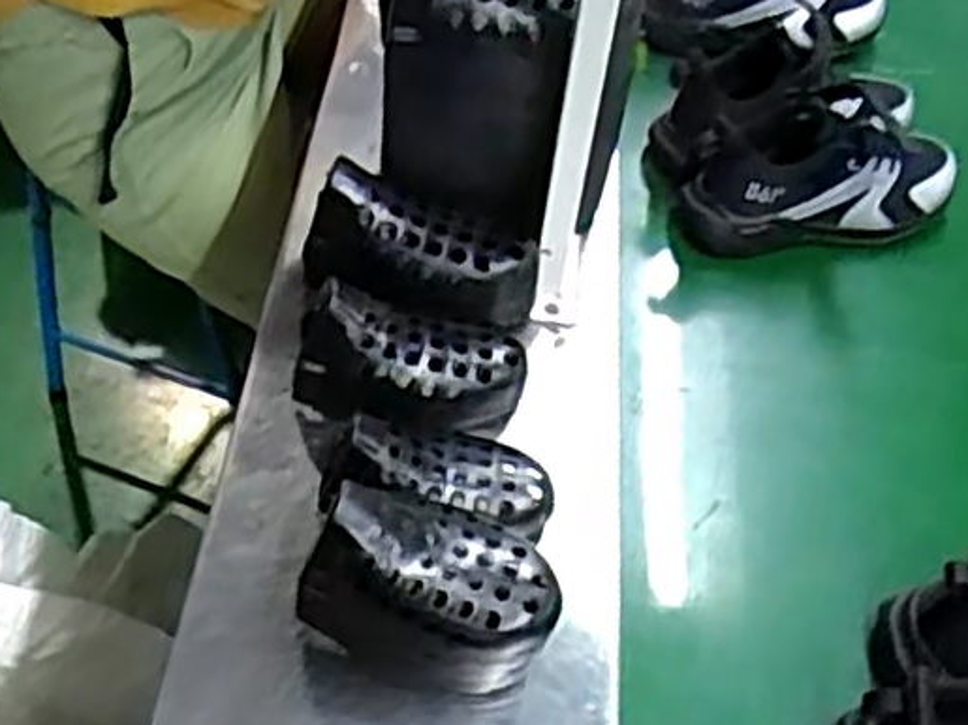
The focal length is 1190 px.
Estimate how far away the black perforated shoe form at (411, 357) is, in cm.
72.3
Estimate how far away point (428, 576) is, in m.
0.570
